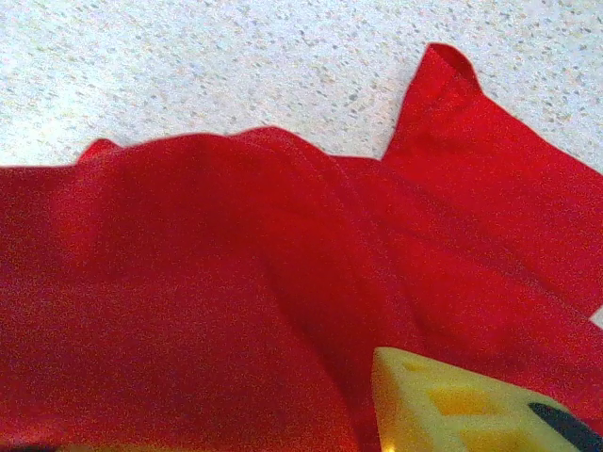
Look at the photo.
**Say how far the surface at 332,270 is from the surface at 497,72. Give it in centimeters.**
17.1

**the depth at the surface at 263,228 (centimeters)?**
14.0

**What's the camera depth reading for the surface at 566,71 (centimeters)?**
21.0

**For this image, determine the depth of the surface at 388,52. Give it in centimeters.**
23.2

